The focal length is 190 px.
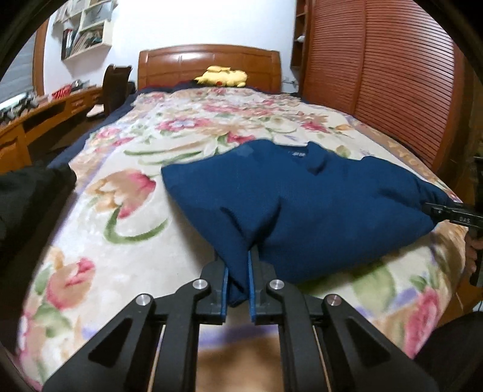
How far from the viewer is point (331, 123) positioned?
0.754 m

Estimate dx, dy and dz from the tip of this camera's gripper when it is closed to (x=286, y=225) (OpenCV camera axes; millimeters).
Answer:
(34, -17, 3)

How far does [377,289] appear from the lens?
14.5 centimetres

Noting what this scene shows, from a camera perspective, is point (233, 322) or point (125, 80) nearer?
point (233, 322)

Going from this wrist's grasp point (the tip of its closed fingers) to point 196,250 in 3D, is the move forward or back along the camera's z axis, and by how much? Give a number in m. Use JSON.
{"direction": "forward", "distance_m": 0.074}

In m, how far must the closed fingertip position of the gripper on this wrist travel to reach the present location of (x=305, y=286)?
0.089

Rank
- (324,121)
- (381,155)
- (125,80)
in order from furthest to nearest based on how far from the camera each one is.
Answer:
(125,80)
(324,121)
(381,155)

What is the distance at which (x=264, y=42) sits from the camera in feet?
4.696

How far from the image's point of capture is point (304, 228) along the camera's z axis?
0.437 feet

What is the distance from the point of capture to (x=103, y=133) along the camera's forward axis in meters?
0.561

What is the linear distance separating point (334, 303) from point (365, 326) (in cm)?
1.9

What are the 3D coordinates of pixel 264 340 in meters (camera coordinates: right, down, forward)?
(0.020, 0.113, 0.119)

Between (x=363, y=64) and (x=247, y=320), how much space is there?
4.525ft

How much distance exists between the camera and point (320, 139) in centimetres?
57.6

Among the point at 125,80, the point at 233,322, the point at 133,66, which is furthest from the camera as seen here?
the point at 133,66

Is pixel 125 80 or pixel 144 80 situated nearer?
pixel 125 80

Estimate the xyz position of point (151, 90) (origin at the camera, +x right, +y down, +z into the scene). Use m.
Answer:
(-0.772, -0.957, 1.265)

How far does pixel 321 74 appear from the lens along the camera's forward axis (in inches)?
46.45

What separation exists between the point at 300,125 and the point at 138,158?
60.3 cm

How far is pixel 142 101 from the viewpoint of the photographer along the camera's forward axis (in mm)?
1090

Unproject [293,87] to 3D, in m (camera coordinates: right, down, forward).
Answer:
(0.627, -1.312, 1.813)

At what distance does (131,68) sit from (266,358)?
5.647ft

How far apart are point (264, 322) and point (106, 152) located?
0.555 meters

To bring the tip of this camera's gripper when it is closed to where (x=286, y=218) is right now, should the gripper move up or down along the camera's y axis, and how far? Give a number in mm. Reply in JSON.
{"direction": "up", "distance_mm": 22}

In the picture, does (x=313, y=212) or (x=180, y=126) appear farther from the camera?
(x=180, y=126)

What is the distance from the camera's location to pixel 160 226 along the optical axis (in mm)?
231

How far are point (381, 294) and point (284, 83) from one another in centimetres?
219.8
